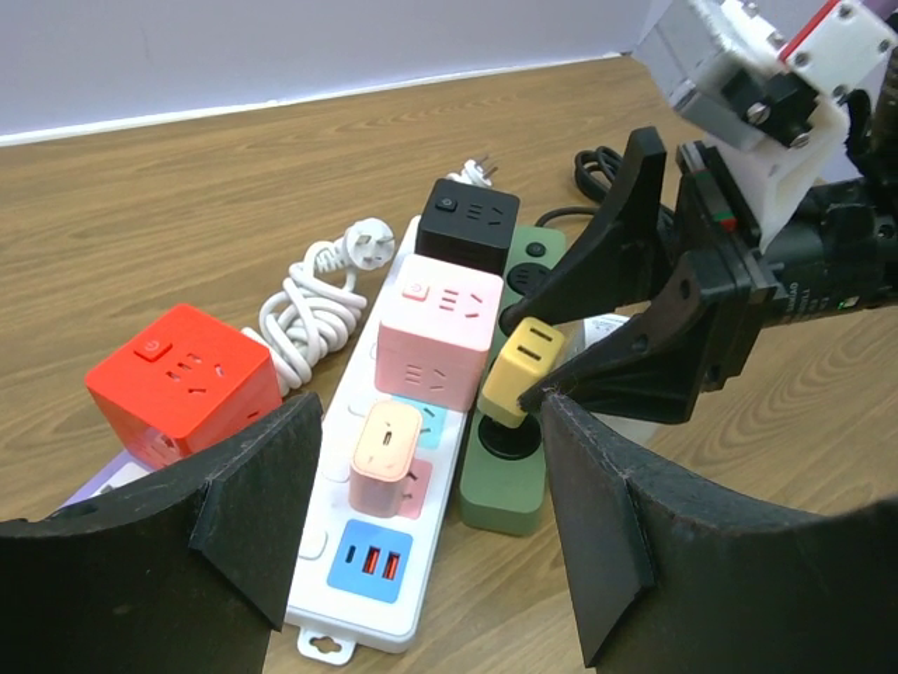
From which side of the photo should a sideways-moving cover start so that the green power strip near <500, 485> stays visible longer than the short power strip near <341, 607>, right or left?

Left

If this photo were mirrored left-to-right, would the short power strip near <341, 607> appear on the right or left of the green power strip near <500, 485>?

Right

